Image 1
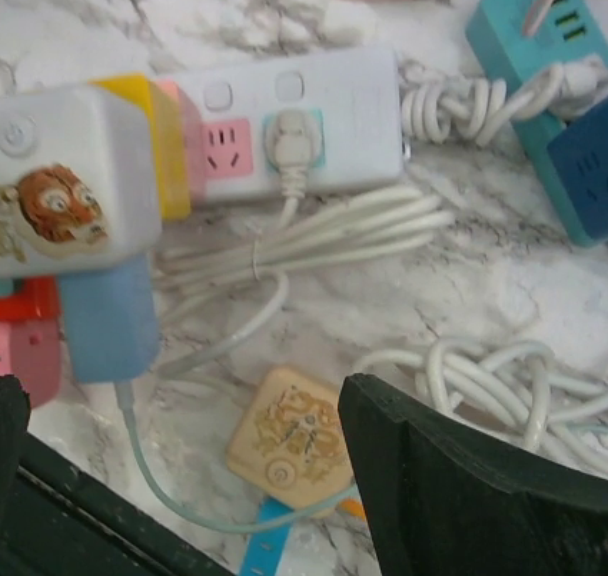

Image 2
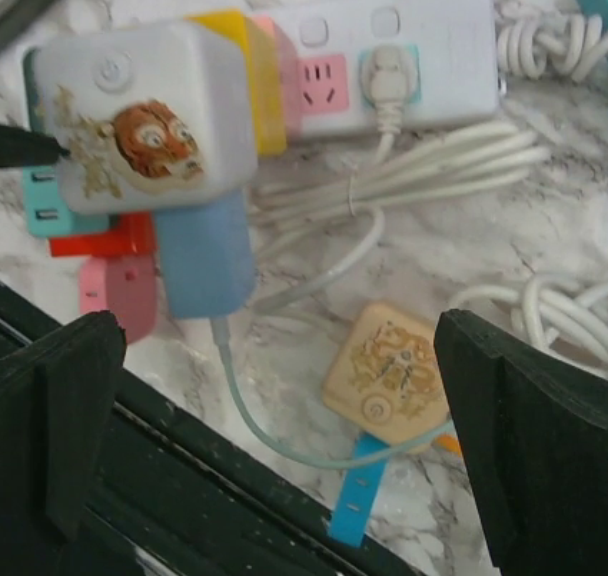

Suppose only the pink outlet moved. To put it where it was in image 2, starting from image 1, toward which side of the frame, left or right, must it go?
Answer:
right
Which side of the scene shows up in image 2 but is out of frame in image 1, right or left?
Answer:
left
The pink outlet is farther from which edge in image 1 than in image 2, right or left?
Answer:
right
